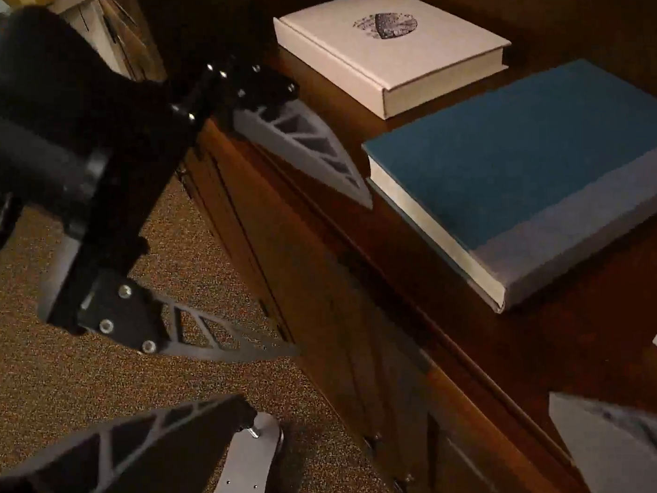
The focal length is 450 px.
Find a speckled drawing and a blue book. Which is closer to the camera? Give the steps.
Speckled drawing: at (386, 25), depth: about 48.1 cm
Blue book: at (527, 177), depth: about 30.7 cm
Depths: 30.7 < 48.1
Closer to the camera: blue book
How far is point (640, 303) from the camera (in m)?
0.273
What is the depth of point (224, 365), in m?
1.138
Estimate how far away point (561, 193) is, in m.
0.295
